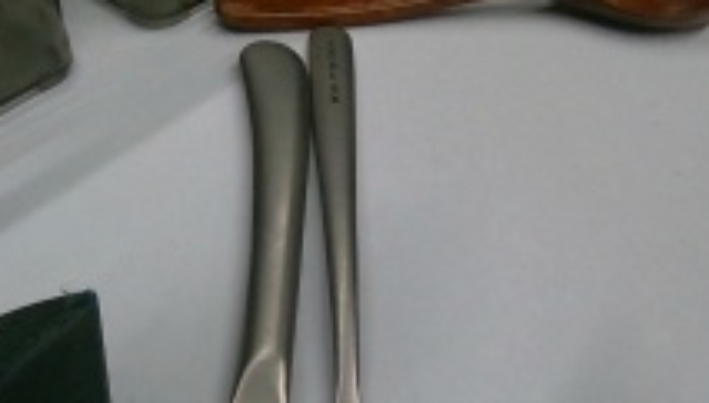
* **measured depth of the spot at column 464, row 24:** 9.5 inches.
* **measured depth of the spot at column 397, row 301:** 6.4 inches.
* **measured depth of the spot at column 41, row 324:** 2.9 inches.
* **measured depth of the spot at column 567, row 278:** 6.8 inches.
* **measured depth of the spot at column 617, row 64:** 9.3 inches.
